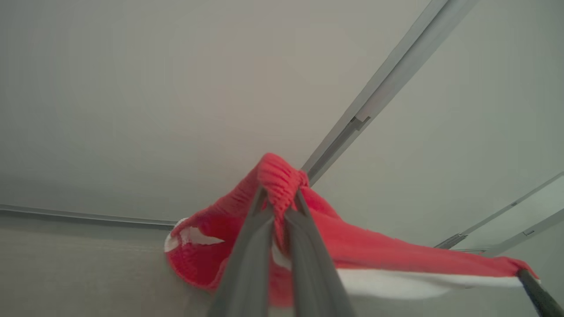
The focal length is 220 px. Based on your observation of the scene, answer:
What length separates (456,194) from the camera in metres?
0.671

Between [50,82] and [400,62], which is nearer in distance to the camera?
[50,82]

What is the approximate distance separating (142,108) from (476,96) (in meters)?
0.598

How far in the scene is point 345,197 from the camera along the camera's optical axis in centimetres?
57.4

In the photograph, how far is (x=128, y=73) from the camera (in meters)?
0.270

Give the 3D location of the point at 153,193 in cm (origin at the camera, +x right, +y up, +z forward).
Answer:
(-24.5, -7.7, 41.9)

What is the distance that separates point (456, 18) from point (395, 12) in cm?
10.9

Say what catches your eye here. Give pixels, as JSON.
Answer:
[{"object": "garment", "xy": [374, 258]}]

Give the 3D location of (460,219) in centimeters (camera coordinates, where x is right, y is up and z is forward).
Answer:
(68.8, -25.2, 81.8)

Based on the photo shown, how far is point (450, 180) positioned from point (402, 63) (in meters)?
0.440

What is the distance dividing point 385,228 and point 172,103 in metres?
0.747

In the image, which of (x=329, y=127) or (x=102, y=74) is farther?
(x=329, y=127)

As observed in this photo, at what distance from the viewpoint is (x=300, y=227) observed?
2.93 inches

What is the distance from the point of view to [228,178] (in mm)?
437

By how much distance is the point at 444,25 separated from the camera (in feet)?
1.047

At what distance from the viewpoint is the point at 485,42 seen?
13.60 inches

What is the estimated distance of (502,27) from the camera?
0.331 meters

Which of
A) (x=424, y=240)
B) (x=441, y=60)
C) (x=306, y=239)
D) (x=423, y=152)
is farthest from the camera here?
(x=424, y=240)
